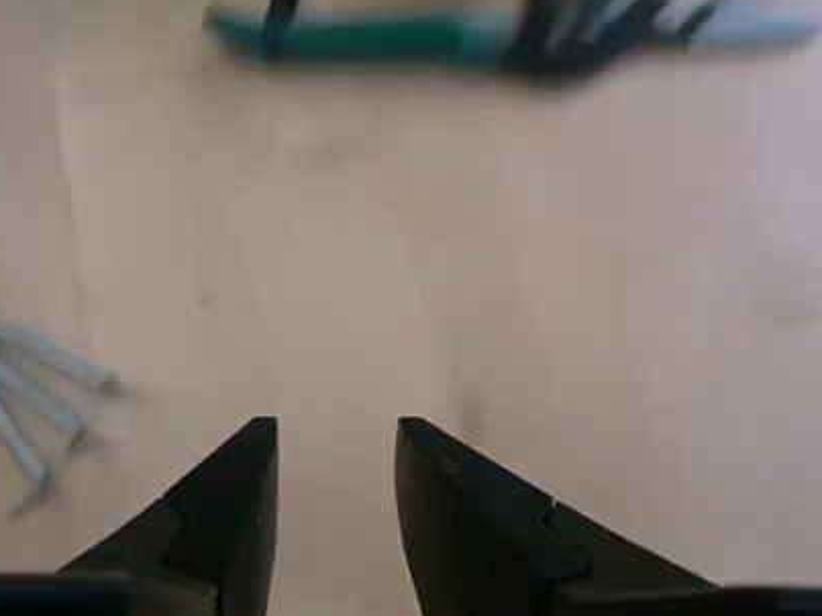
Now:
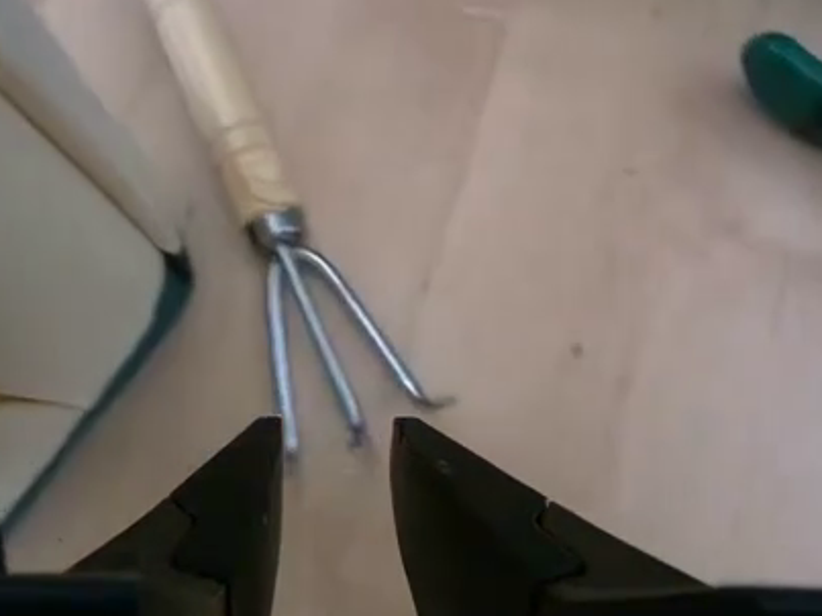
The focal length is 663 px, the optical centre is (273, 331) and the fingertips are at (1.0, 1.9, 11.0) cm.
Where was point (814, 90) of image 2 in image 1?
[254, 34]
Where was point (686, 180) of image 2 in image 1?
[220, 132]
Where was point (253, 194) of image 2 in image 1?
out of view
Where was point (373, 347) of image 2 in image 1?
[67, 372]
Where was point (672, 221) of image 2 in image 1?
[226, 165]
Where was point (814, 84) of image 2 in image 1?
[250, 30]
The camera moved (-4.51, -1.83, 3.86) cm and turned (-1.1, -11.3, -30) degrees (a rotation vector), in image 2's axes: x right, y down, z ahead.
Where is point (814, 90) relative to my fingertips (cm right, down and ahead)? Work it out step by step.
Same point in image 1: (254, 34)
Lens distortion: small
With the camera's turn undone = (254, 34) rotated by (1.1, 11.3, 30) degrees = (543, 74)
Shift in x = 543 - 814 = -271 px
Pixels from centre = 543 - 273 = 270 px
Depth = (focal length · move right - pixels from centre · move ahead) / shift = (663 · (-4.51) - 270 · 3.86) / (-271) = (-2990.13 - 1042.2) / (-271) = -4032.33 / (-271) = 14.9 cm
Right of the camera ≈ 12.4 cm
Down from the camera ≈ -5.5 cm
From the fingertips = (right, down, depth) - fingertips = (12.4, -5.5, 14.9) - (1.0, 1.9, 11.0) = (11.4, -7.4, 3.9) cm
Between the fingers? no
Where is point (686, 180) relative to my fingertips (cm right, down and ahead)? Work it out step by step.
Same point in image 1: (220, 132)
Lens distortion: small
With the camera's turn undone = (220, 132) rotated by (1.1, 11.3, 30) degrees = (458, 149)
Shift in x = 458 - 686 = -228 px
Pixels from centre = 458 - 273 = 185 px
Depth = (focal length · move right - pixels from centre · move ahead) / shift = (663 · (-4.51) - 185 · 3.86) / (-228) = (-2990.13 - 714.1) / (-228) = -3704.23 / (-228) = 16.2 cm
Right of the camera = (x - centre x) · depth / focal length = (686 - 273) · 16.2 / 663 = 10.1 cm
Down from the camera = (y - centre y) · depth / focal length = (180 - 331) · 16.2 / 663 = -3.7 cm
From the fingertips = (right, down, depth) - fingertips = (10.1, -3.7, 16.2) - (1.0, 1.9, 11.0) = (9.1, -5.6, 5.2) cm
Between the fingers? no
